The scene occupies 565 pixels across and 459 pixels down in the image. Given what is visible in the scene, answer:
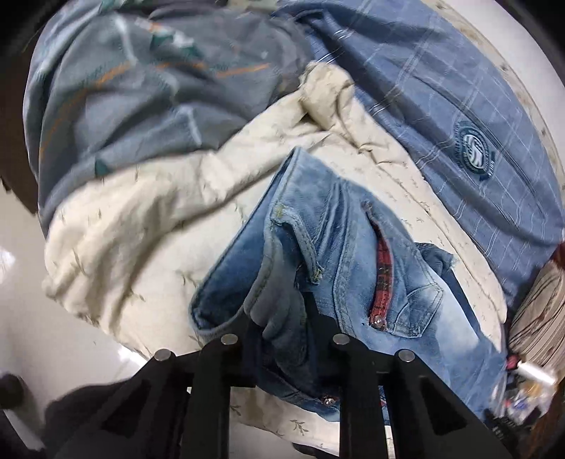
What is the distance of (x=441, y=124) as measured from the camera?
0.314 m

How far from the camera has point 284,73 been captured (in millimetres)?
238

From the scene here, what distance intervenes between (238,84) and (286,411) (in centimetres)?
33.8

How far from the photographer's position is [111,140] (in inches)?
4.53

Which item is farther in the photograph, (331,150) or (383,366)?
(331,150)

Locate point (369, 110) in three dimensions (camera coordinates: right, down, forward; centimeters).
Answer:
(18.4, -27.8, 36.8)

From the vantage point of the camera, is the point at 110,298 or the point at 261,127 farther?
the point at 261,127

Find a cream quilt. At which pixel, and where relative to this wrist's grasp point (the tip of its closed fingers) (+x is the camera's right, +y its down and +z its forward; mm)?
[141,212], offset (-88, -54, -15)

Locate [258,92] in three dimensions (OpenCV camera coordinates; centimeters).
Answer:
(-2.9, -18.7, 22.3)

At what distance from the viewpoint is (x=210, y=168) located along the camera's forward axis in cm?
18.0

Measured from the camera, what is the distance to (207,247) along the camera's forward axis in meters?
0.171

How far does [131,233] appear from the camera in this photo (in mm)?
114

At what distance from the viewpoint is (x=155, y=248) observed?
15.2 centimetres

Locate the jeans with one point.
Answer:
[318, 247]

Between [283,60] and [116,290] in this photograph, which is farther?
[283,60]

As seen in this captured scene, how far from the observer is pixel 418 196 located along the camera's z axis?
35.8 centimetres

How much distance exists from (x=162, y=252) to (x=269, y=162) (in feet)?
0.455

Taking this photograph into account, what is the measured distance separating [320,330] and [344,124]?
354 mm

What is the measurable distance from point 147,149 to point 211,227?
0.283 ft
